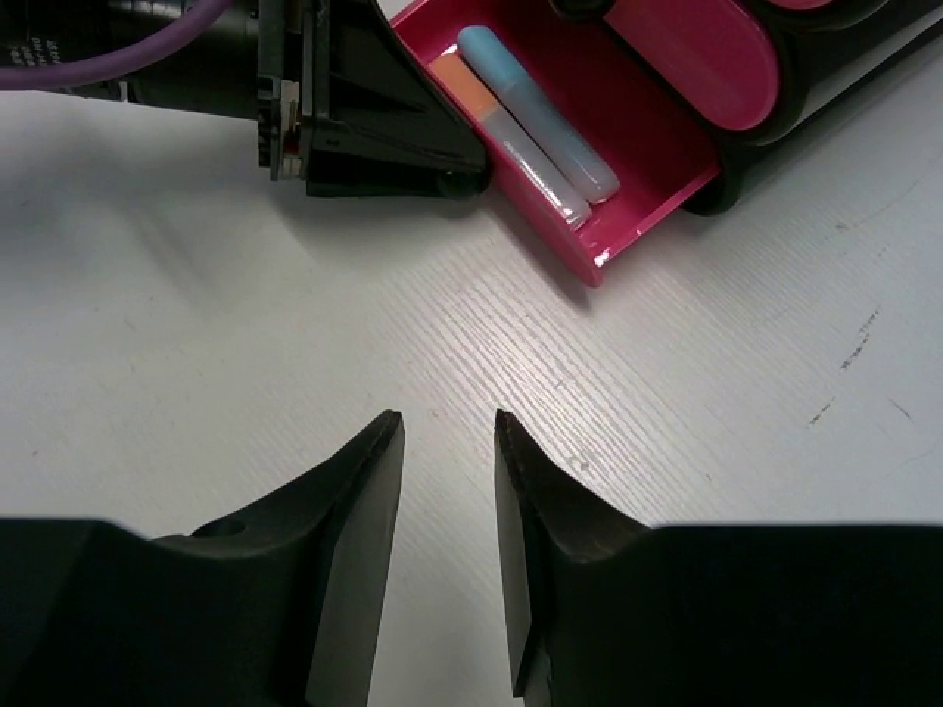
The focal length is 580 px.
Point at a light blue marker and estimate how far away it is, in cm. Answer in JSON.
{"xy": [482, 50], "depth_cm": 29.4}
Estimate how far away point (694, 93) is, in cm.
23.0
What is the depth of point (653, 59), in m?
0.236
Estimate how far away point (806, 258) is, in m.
0.291
